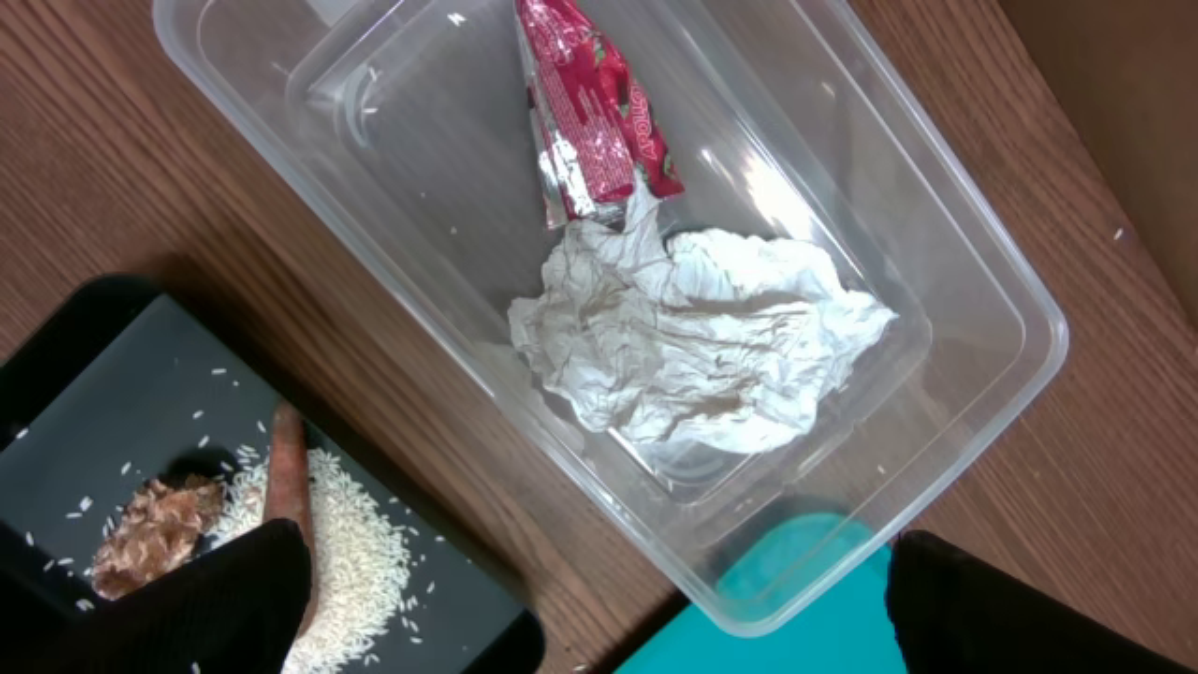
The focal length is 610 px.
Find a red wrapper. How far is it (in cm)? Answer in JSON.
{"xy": [596, 131], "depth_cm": 27.1}
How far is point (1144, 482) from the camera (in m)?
0.38
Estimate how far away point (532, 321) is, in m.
0.29
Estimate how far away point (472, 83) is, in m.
0.29
